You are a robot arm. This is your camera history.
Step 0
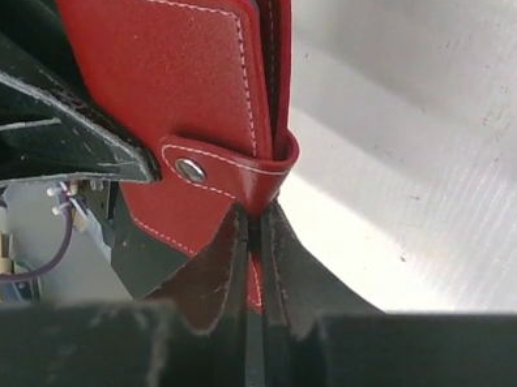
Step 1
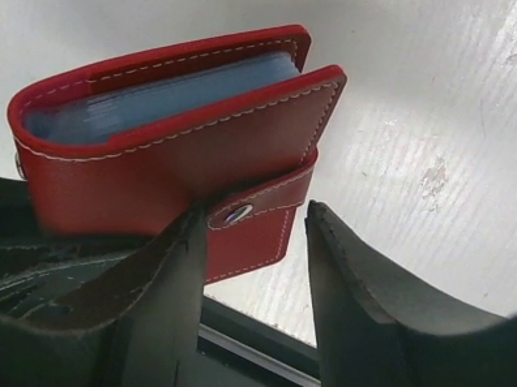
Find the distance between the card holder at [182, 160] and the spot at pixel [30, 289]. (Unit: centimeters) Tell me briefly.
About 4.9 centimeters, straight-line.

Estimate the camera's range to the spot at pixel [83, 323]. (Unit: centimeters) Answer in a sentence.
I'd estimate 6.6 centimeters.

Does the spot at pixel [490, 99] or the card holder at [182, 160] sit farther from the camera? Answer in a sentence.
It's the spot at pixel [490, 99].

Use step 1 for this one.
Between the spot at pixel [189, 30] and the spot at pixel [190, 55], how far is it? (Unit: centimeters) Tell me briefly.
About 11.1 centimeters.

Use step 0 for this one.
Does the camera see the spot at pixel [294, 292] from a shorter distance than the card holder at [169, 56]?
yes

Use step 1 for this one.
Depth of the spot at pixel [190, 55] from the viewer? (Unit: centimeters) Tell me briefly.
12.2 centimeters, roughly.

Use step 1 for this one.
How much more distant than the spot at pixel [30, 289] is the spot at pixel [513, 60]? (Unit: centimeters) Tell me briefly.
Close to 6.4 centimeters.

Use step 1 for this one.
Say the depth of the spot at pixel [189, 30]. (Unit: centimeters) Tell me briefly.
Looks like 22.4 centimeters.

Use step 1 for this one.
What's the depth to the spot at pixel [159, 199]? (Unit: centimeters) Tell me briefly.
About 13.4 centimeters.

